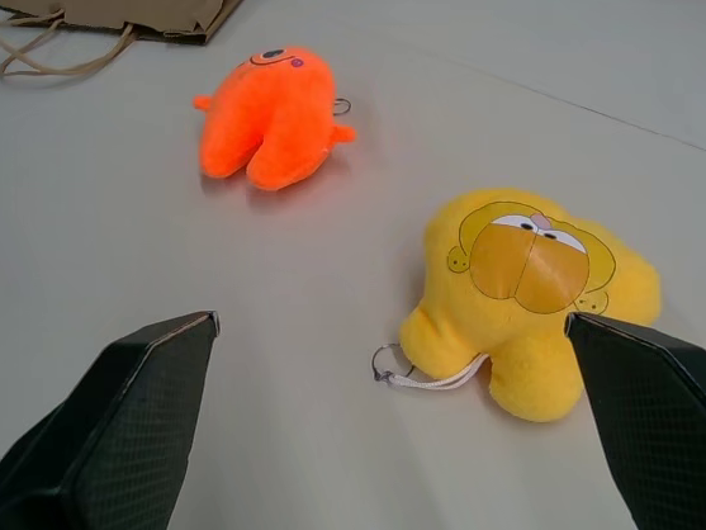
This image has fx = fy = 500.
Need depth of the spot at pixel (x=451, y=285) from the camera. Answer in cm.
20.3
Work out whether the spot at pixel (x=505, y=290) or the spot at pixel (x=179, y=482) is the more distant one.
spot at pixel (x=505, y=290)
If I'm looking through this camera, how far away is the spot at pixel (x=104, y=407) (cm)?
6.3
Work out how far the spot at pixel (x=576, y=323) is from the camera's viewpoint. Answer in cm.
10.1
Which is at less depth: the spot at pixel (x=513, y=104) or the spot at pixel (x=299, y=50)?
spot at pixel (x=299, y=50)
